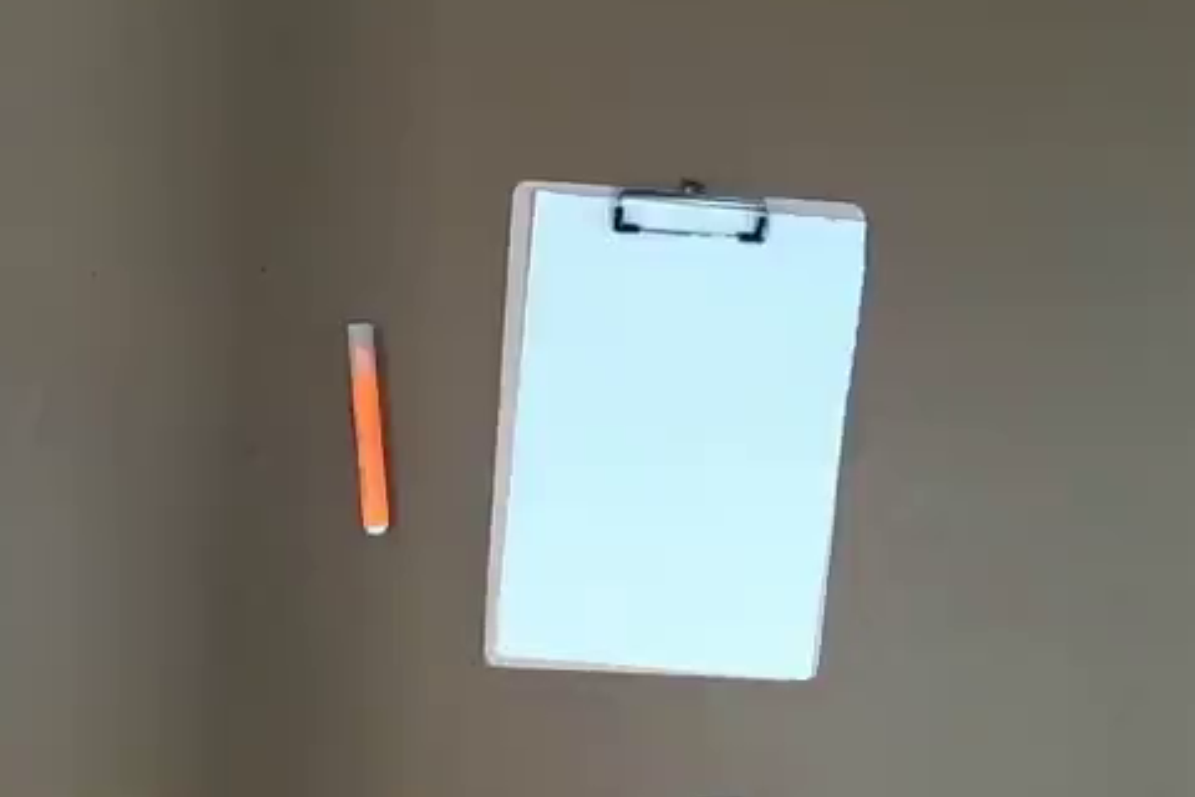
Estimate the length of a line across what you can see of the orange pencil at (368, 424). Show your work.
Actual size ≈ 13.4 cm
Edges: (361, 322), (376, 533)
Size in pixels = √((376 - 361)² + (533 - 322)²) = 212 px
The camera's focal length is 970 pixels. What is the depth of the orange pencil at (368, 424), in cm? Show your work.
Distance from the camera = focal length · actual size / size in pixels = 970 · 13.4 / 212 = 61.3 cm
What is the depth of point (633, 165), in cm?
59.9
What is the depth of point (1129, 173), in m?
0.608
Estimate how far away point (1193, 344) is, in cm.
62.2
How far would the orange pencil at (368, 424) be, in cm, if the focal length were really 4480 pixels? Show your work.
Distance from the camera = focal length · actual size / size in pixels = 4480 · 13.4 / 212 = 283.2 cm
